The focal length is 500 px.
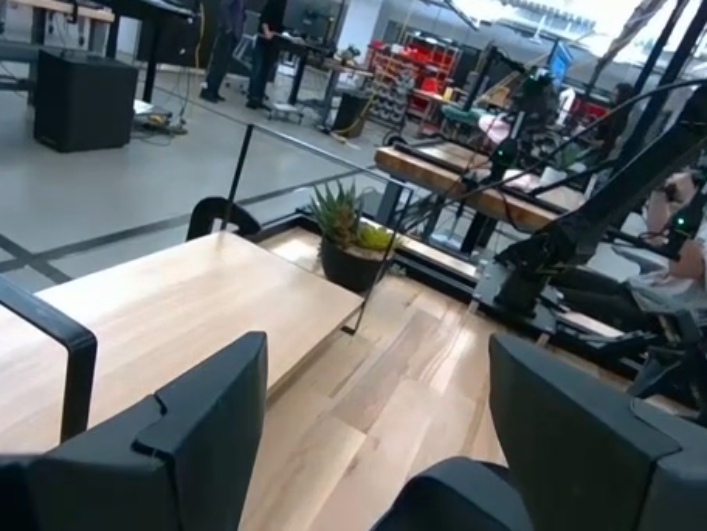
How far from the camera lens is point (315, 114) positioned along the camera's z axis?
515.8cm

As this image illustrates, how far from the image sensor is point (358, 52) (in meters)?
4.831

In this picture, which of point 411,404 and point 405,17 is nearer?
point 411,404

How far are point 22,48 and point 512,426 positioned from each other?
3.924 metres

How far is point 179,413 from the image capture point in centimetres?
6.8

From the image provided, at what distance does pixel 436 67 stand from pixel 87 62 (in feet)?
9.458

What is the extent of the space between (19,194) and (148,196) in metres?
0.680

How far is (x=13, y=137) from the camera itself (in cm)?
314.1

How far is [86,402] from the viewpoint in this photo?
6.65 inches

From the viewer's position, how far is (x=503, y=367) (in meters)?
0.097

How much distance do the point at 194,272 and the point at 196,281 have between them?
0.061ft

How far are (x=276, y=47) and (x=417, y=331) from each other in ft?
15.985

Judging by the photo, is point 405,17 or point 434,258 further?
point 405,17

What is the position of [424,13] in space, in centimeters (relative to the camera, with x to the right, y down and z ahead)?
(62.8, -225.4, 452.0)

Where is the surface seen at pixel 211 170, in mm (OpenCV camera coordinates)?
(-1083, -725, 3806)

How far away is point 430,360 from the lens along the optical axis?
0.586 m

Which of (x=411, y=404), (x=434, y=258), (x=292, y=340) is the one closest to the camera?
(x=292, y=340)

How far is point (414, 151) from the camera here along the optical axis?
6.459 ft

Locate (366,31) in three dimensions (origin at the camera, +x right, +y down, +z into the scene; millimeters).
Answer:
(121, -2204, 4764)

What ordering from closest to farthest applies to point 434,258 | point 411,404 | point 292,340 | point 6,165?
1. point 292,340
2. point 411,404
3. point 434,258
4. point 6,165

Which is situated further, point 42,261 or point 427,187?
point 42,261

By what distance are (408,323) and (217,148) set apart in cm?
407.3

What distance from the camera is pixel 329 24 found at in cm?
477.4
